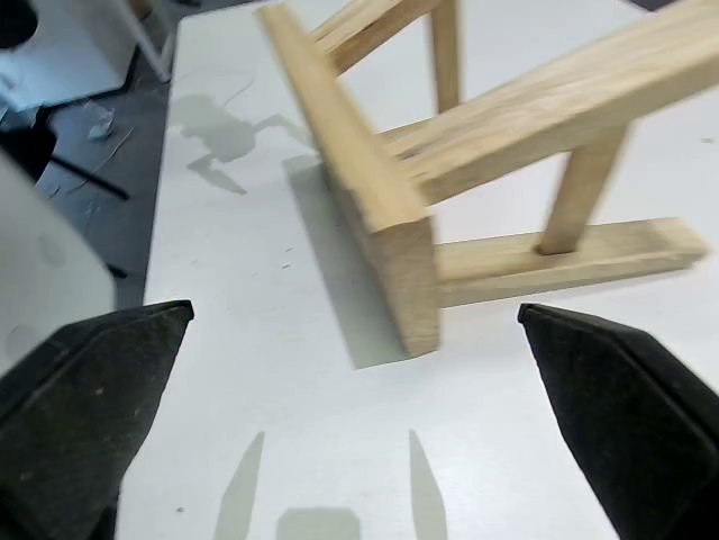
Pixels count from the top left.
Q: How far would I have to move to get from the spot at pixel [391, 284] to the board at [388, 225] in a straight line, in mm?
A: 42 mm or so.
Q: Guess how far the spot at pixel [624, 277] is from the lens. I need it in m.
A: It's about 0.229 m away.
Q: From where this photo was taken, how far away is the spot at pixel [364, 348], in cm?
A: 22.4 cm from the camera.
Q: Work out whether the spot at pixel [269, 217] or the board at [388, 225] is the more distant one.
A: The spot at pixel [269, 217] is farther.
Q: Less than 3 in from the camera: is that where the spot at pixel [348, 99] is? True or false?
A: False
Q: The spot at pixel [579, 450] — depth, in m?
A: I'd estimate 0.079 m.
